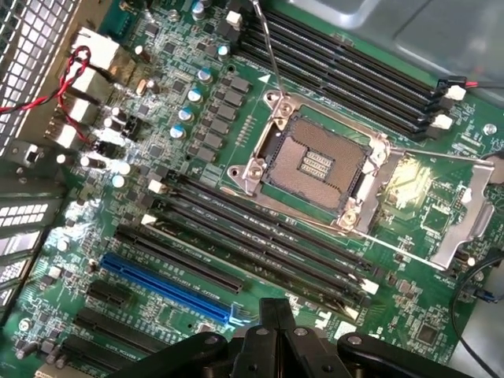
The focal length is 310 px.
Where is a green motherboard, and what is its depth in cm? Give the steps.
Position in the image: (197, 218)
Edge pixels: (65, 178), (462, 273)
Size in the image = √((462 − 65)² + (273 − 178)²) = 408 px
Actual size ≈ 27.3 cm
Depth = focal length × actual size / size in the image = 310 × 27.3 / 408 = 20.7 cm
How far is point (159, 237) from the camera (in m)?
0.21
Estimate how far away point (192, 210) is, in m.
0.21
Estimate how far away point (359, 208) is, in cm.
20.7
